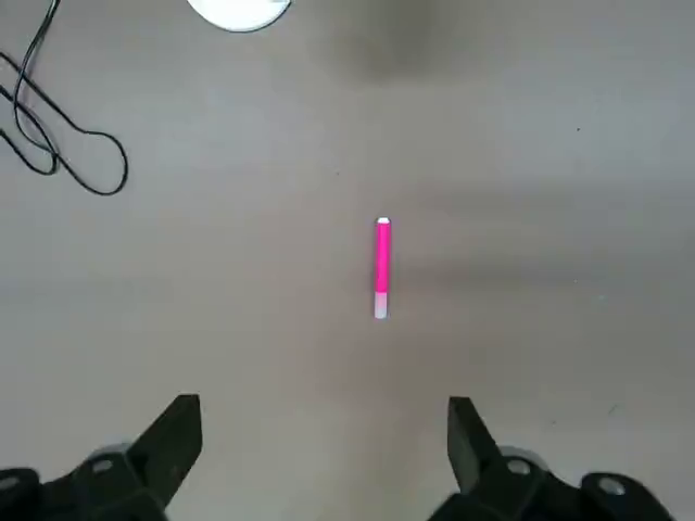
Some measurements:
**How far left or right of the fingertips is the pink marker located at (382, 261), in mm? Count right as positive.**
44

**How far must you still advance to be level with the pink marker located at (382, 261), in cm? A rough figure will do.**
39

